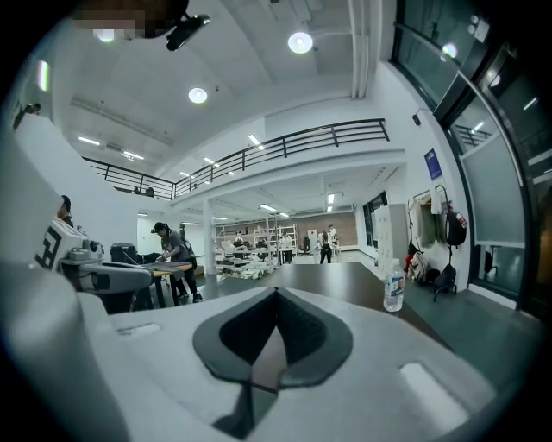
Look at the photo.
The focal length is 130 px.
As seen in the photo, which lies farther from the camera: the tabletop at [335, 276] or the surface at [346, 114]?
The surface at [346, 114]
